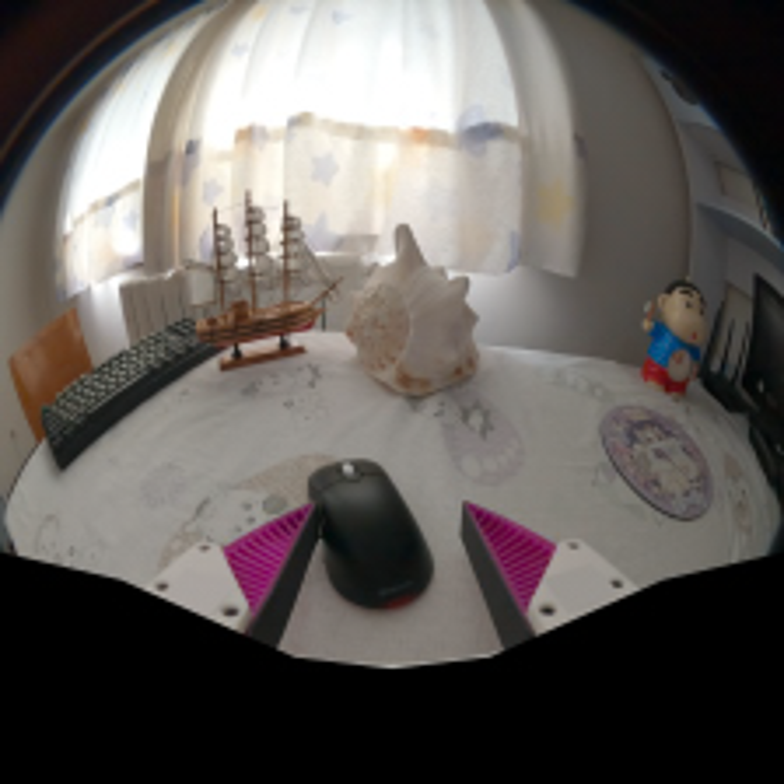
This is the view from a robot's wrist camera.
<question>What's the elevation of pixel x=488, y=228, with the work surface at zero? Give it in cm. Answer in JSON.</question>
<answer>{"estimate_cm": 19.9}</answer>
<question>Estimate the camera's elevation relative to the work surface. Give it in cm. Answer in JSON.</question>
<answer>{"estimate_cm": 19.4}</answer>
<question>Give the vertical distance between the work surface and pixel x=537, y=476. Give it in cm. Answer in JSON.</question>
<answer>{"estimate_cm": 0.0}</answer>
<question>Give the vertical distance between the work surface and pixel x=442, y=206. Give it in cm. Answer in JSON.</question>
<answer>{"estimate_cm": 23.1}</answer>
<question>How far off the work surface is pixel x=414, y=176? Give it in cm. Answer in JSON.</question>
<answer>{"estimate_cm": 29.3}</answer>
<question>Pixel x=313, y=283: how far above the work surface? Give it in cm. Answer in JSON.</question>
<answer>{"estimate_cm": 10.1}</answer>
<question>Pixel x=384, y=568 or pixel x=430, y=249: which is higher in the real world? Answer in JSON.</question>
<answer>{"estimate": "pixel x=430, y=249"}</answer>
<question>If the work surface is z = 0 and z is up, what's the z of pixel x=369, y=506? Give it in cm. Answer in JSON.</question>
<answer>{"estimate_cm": 4.5}</answer>
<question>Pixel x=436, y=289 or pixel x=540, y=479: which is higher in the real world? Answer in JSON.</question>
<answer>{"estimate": "pixel x=436, y=289"}</answer>
